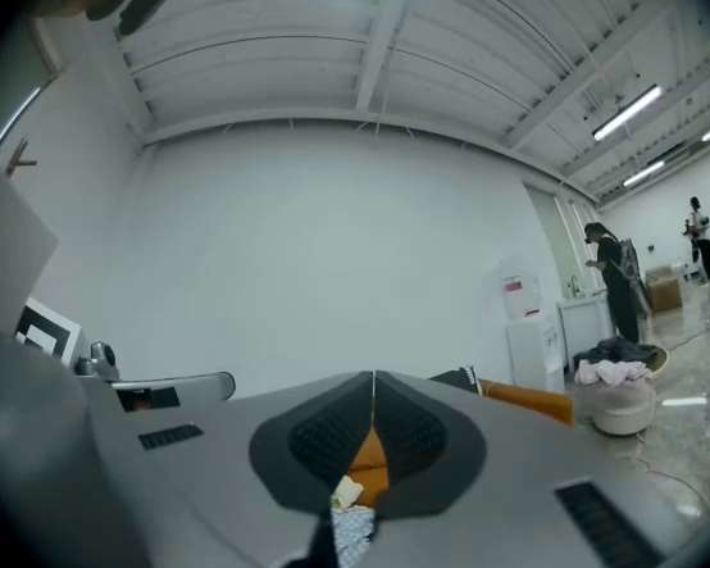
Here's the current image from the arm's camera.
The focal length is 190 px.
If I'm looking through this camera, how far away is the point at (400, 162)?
It's 147.1 cm away.
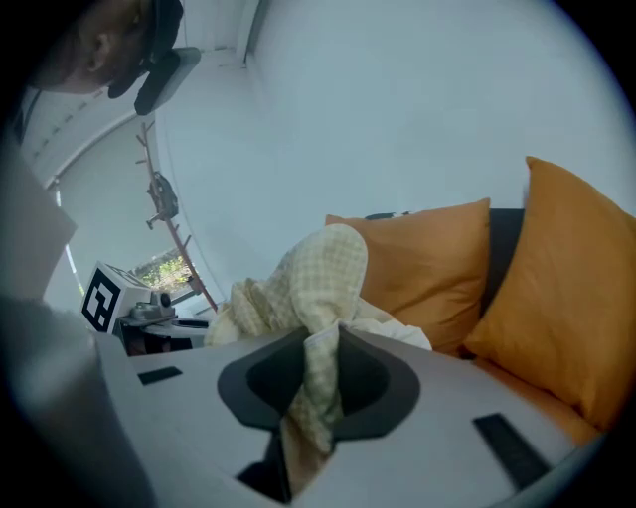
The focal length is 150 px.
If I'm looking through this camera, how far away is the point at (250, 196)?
It's 108.6 cm away.
